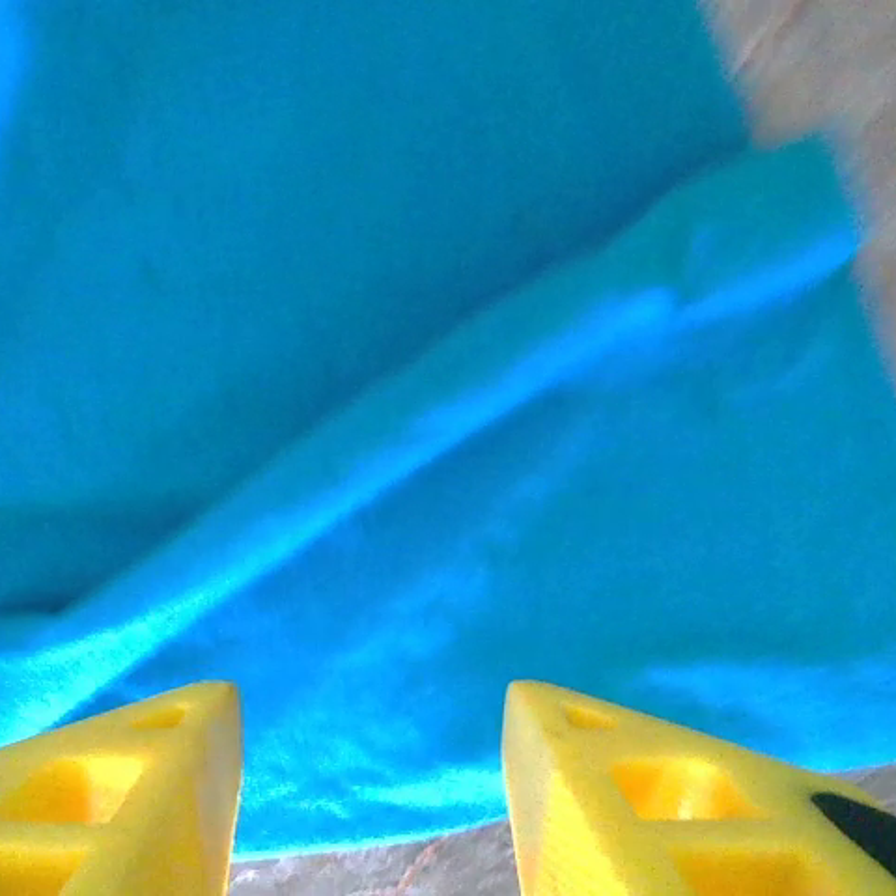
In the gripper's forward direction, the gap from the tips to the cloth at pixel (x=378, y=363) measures 64 mm.
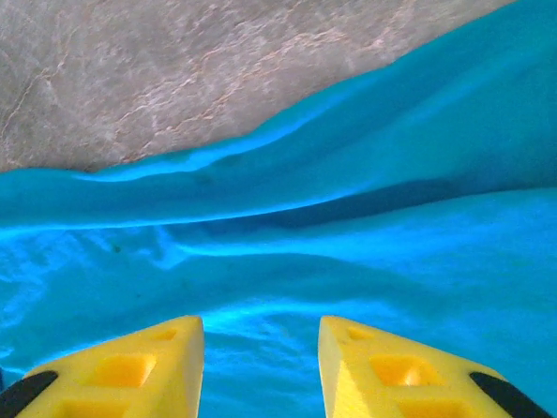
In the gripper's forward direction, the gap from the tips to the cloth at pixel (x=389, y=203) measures 81 mm.
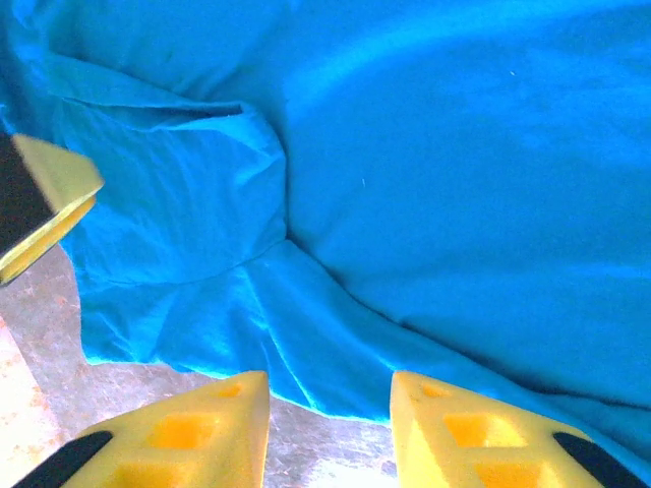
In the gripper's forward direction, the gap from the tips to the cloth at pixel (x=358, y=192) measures 110 mm.
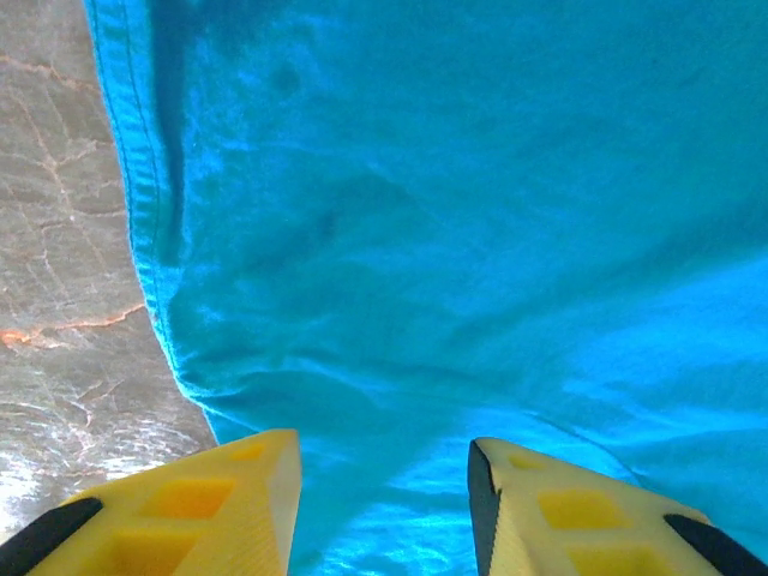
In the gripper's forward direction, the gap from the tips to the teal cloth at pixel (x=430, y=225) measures 55 mm.
